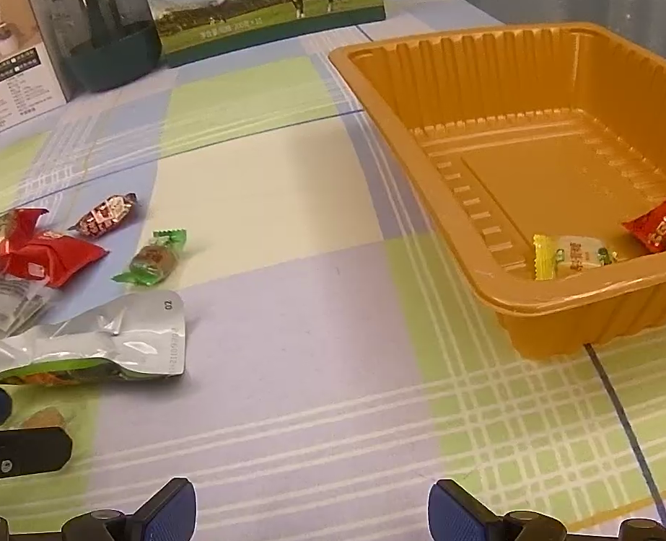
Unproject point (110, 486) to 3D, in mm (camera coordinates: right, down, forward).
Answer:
(-91, 85, 192)

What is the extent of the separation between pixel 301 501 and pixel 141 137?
377 mm

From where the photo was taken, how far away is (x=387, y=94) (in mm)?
357

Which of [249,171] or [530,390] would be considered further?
[249,171]

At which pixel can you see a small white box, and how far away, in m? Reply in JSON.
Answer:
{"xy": [6, 57], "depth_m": 0.551}

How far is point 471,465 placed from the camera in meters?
0.178

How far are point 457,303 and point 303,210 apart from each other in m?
0.117

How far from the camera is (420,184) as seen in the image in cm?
20.2

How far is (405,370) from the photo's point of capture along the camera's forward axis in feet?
0.707

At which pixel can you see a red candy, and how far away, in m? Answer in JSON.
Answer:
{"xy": [664, 224], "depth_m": 0.235}

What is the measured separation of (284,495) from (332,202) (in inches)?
7.24

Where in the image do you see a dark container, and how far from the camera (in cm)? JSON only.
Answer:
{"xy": [104, 35], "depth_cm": 56.9}

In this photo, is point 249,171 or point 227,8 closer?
point 249,171

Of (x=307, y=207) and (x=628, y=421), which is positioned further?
(x=307, y=207)

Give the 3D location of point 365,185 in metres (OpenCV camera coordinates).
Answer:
(0.020, -0.053, 0.329)

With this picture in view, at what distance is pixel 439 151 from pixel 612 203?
4.60 inches

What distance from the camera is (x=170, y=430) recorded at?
21.0 centimetres

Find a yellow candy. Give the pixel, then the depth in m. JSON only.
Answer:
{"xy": [573, 255], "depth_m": 0.234}

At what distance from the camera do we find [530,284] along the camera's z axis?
154 mm

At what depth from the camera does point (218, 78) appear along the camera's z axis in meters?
0.536

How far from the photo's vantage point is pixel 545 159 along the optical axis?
32.7 centimetres
